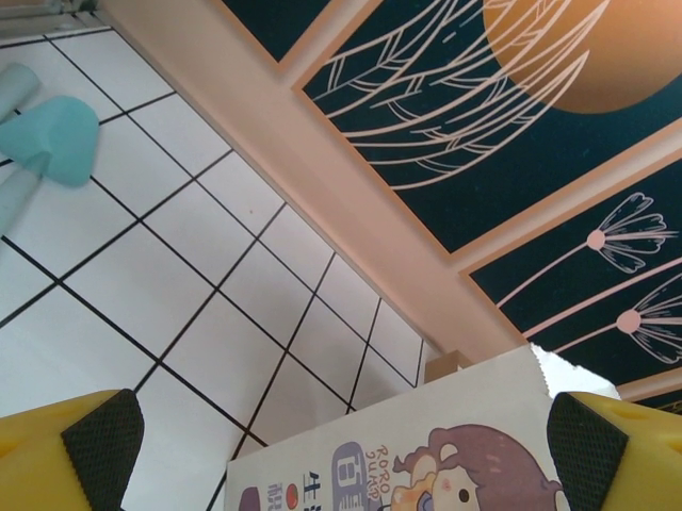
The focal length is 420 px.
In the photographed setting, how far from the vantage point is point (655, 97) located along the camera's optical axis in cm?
44.5

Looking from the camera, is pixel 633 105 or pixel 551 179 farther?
pixel 551 179

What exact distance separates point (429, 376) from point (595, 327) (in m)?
0.257

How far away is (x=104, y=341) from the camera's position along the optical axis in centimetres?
32.8

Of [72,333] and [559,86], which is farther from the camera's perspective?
[559,86]

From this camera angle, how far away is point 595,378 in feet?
0.791

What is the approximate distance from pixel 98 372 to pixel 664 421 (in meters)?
0.342

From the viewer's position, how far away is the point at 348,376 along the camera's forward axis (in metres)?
0.504

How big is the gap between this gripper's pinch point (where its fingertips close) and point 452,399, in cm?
13.9

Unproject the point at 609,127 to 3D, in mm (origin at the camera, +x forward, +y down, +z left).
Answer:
(472, -148, -306)

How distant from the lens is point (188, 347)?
1.232 feet

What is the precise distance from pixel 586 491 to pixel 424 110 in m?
0.492

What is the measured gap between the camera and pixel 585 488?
8.2 cm

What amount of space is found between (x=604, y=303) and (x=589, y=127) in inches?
10.26

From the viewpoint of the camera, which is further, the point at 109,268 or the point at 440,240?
the point at 440,240

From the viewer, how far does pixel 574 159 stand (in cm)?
50.0

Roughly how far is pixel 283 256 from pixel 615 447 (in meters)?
0.472

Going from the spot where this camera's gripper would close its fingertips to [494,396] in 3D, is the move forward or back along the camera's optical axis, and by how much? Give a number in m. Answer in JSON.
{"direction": "forward", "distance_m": 0.105}

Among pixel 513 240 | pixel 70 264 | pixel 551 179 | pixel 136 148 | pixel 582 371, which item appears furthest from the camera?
pixel 513 240

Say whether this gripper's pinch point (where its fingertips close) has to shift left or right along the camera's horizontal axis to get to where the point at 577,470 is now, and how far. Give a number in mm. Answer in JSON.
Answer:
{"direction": "right", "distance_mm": 47}

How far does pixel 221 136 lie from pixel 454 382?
0.463 metres

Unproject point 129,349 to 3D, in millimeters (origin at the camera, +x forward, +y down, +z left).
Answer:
(338, 74, 169)

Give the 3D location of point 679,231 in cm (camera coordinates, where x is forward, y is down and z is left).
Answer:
(51.4, -3.3, -41.9)

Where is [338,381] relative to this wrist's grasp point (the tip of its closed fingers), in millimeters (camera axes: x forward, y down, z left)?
(392, 109, 2)

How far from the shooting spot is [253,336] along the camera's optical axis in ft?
1.419

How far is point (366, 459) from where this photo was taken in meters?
0.241

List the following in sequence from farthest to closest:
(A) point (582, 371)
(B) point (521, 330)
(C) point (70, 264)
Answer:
(B) point (521, 330) > (C) point (70, 264) > (A) point (582, 371)
